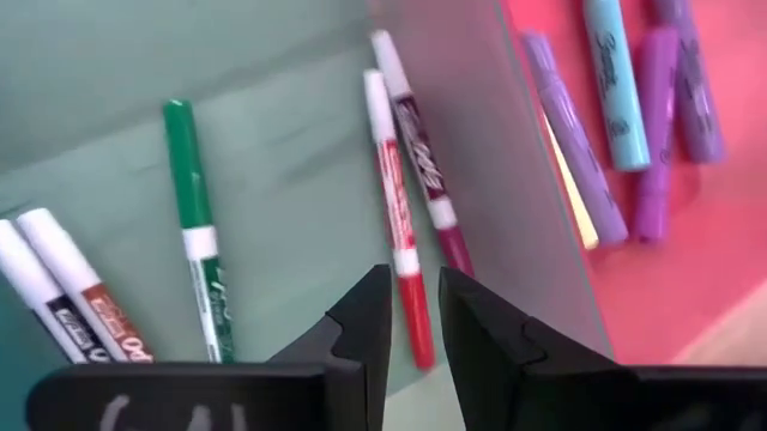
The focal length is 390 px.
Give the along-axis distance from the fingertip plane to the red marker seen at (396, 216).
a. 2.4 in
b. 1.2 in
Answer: a
